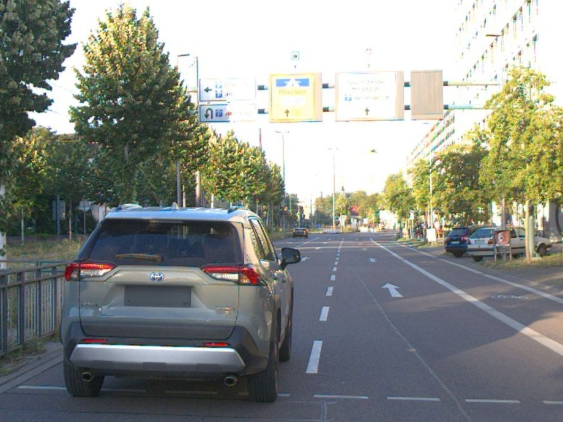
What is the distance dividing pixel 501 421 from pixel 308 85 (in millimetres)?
32598

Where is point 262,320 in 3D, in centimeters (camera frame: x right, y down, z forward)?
(-15, 80, 762)

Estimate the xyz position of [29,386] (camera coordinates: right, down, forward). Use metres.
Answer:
(-2.51, 1.67, 9.80)

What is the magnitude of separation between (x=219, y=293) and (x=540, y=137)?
96.7 ft

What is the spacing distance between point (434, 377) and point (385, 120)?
1171 inches

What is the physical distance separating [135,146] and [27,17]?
36.7 feet

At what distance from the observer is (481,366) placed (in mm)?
11625

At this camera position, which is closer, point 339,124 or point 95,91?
point 95,91

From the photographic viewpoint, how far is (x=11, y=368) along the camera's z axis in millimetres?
10800

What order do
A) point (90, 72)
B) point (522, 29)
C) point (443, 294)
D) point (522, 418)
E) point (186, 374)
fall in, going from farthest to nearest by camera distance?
point (522, 29), point (90, 72), point (443, 294), point (522, 418), point (186, 374)

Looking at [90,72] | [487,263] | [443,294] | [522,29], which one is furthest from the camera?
[522,29]

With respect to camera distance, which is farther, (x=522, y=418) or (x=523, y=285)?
(x=523, y=285)

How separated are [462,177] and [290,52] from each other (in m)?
15.8

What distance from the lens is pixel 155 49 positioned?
1086 inches

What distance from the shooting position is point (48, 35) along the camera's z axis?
16932mm

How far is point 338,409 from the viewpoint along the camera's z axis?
8.71m

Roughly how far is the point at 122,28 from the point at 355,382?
19287mm

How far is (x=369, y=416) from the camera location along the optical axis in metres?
8.47

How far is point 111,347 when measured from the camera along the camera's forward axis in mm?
7357

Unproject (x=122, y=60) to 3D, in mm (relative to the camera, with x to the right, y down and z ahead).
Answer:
(-4367, -3960, 27193)

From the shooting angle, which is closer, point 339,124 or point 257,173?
point 339,124

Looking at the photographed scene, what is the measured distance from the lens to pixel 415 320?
17.5 m

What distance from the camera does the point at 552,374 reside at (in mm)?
11111
